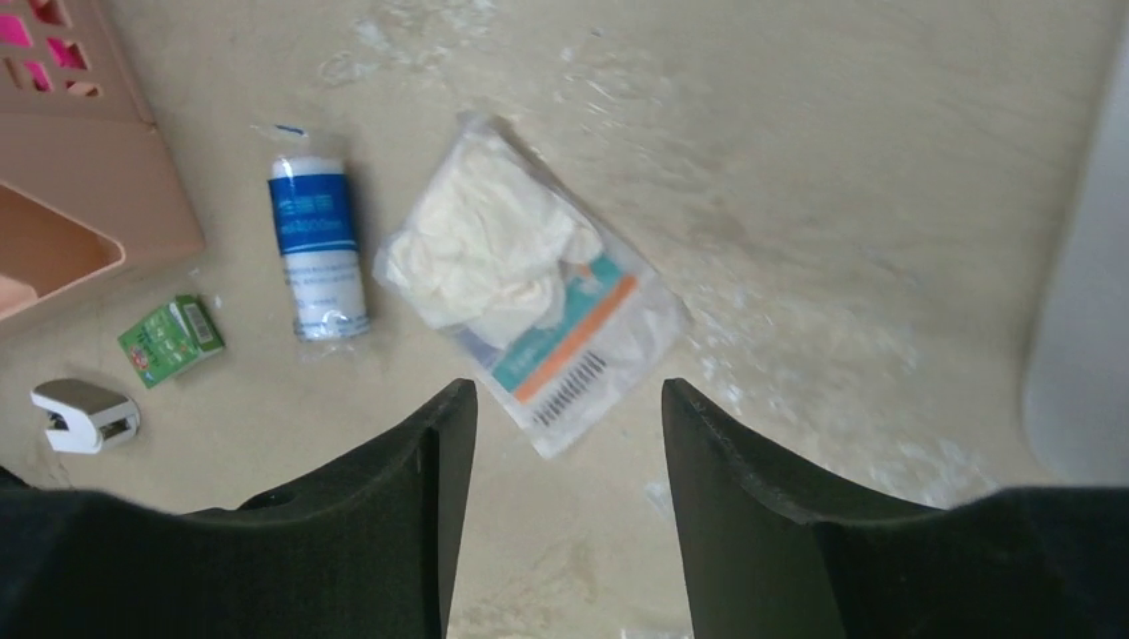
- I'd like to know the width of the green packet. I need it in inches.
- 1.4 inches
- Guess how far the green packet is from the lens. I need it in inches.
- 12.2 inches
